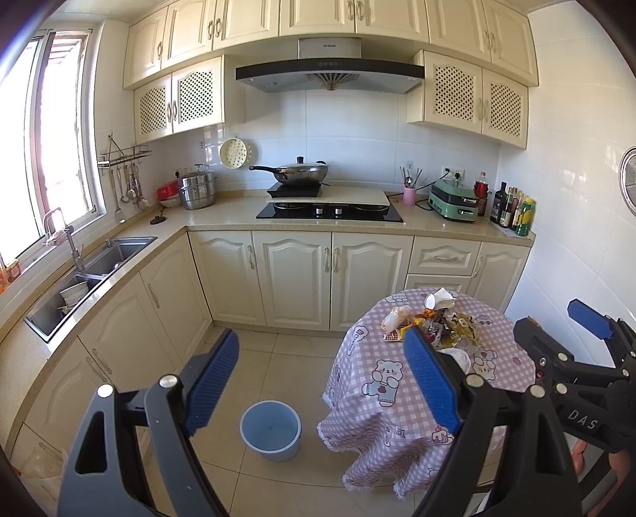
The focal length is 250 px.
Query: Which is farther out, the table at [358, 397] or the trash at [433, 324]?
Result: The trash.
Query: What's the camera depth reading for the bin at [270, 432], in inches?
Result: 37.0 inches.
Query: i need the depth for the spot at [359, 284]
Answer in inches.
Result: 51.5 inches.
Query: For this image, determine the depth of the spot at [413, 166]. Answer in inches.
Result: 57.8 inches.
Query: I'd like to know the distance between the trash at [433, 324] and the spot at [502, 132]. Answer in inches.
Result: 50.3 inches.
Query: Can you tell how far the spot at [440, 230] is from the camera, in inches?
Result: 43.7 inches.
